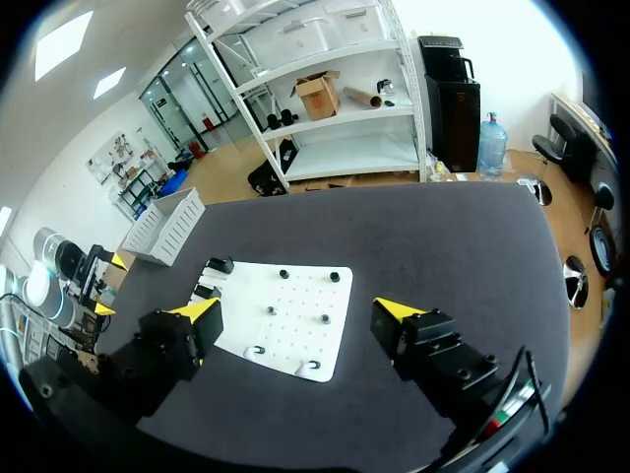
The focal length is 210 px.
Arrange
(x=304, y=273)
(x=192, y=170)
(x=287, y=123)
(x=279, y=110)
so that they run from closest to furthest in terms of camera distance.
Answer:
(x=304, y=273), (x=287, y=123), (x=279, y=110), (x=192, y=170)

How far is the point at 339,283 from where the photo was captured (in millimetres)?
275

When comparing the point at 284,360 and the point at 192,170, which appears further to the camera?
the point at 192,170

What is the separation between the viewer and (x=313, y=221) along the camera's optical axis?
1.248 ft

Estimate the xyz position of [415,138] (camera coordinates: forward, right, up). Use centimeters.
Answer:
(138.9, 92.0, 74.0)

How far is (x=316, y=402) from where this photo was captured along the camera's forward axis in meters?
0.183

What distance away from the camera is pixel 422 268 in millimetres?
245

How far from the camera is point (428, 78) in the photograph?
0.951 meters

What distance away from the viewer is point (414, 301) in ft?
0.731

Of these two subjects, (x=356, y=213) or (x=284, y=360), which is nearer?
(x=284, y=360)

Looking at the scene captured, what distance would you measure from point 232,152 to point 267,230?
335.0 centimetres

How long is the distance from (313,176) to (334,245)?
138.3 centimetres

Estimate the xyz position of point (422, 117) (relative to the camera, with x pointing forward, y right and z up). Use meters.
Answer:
(0.949, 0.712, 0.662)

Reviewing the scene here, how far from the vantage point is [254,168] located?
8.150 feet

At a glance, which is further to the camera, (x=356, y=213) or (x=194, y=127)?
(x=194, y=127)

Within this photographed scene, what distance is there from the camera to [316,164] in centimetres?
166.2

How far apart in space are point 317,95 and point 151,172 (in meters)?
4.364

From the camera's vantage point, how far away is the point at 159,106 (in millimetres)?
2908

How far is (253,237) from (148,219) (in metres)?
0.578

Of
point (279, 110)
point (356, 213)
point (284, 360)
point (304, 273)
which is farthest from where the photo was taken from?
point (279, 110)

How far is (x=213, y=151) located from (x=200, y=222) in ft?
13.377

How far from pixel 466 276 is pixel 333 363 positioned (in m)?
0.204

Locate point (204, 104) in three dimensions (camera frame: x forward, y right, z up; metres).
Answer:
(3.625, -2.164, 2.757)
